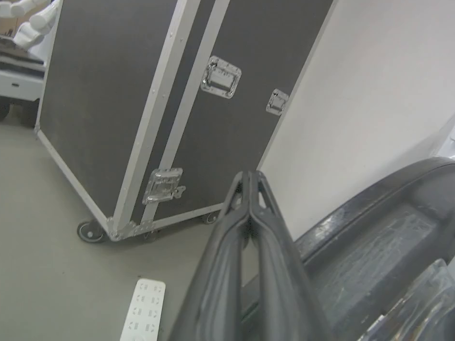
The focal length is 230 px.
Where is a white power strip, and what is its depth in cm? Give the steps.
Pixel: (141, 312)
Edges: (128, 308), (161, 314)
Size in the image = √((161 − 128)² + (314 − 308)²) = 34 px
True size ≈ 10.4 cm
Depth = focal length × true size / size in the image = 230 × 10.4 / 34 = 70.4 cm
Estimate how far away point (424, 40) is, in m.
0.881
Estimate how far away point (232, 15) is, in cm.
71.8
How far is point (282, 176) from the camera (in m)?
1.233
